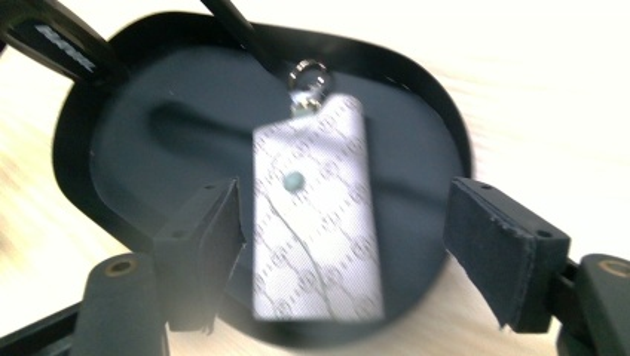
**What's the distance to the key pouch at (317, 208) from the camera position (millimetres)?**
150 millimetres.

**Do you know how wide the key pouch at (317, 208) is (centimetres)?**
5.8 centimetres.

